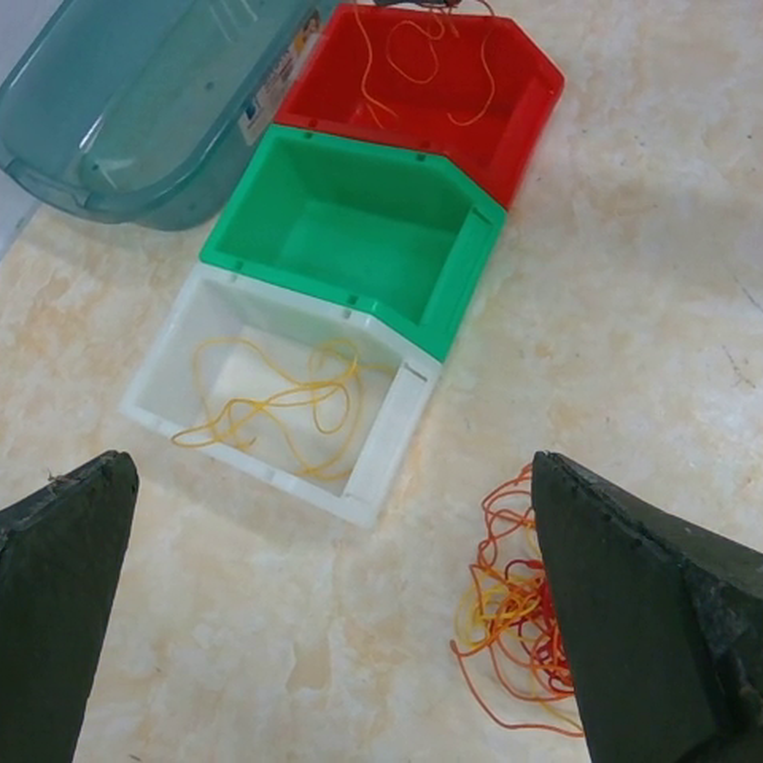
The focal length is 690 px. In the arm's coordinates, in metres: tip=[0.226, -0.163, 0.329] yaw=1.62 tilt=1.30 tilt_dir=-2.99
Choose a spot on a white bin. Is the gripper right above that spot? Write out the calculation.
White bin: pixel (228, 305)
Going straight down, the gripper lands at: (501, 604)
Offset right in the picture ≈ -0.174 m
Offset up in the picture ≈ 0.212 m
Picture right, in the arm's axes = (cos(yaw), sin(yaw)) = (cos(1.62), sin(1.62)) = (-0.049, 0.999)
Picture up, in the arm's axes = (-sin(yaw), cos(yaw)) = (-0.999, -0.049)
Move = offset right · picture right + offset up · picture up = -0.174 · (-0.049, 0.999) + 0.212 · (-0.999, -0.049) = (-0.203, -0.184) m
Target = tip + move = (0.226, -0.163) + (-0.203, -0.184) = (0.023, -0.347) m
Length of the move = √((-0.203)² + (-0.184)²) = 0.274 m
Lined up (within 0.02 m)? 0.274 ≥ 0.02, so no
